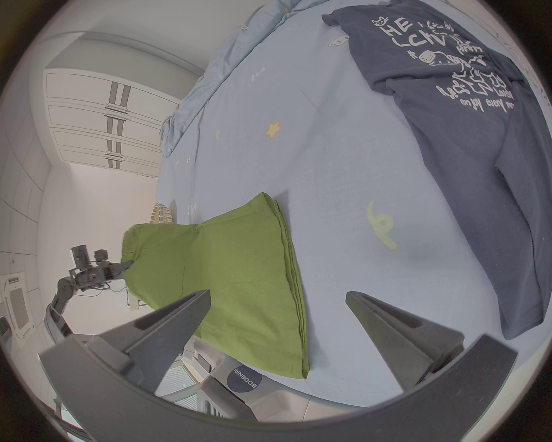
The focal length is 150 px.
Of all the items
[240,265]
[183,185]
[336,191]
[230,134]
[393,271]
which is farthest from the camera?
[183,185]

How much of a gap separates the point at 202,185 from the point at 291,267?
34.8 cm

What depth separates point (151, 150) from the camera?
1376mm

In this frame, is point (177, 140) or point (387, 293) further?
point (177, 140)

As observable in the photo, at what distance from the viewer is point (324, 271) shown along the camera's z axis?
0.166 m

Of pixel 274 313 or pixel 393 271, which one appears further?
pixel 274 313

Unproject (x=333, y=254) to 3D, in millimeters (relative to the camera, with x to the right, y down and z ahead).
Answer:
(67, 37, 161)

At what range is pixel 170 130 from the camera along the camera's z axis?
76.6 centimetres

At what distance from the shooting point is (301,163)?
19.9 centimetres

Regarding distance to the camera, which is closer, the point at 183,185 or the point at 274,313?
the point at 274,313

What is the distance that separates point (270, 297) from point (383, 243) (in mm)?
162

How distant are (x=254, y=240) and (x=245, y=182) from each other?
11.4 centimetres

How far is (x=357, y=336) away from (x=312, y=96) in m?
0.339

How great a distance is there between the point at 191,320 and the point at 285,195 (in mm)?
182

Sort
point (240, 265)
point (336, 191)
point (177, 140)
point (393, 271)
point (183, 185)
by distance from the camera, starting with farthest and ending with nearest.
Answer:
point (177, 140) > point (183, 185) > point (240, 265) > point (336, 191) > point (393, 271)

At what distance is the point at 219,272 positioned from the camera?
0.272 metres

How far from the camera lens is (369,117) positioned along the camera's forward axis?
0.459 feet

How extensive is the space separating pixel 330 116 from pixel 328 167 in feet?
0.261

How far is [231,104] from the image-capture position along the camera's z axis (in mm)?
357

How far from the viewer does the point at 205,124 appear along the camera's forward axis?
46.4 cm

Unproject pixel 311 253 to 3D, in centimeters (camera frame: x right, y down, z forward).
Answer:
(4.5, 3.9, 17.9)

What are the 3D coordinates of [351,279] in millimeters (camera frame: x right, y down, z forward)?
(83, 63, 146)

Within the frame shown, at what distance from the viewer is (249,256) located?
0.758 feet
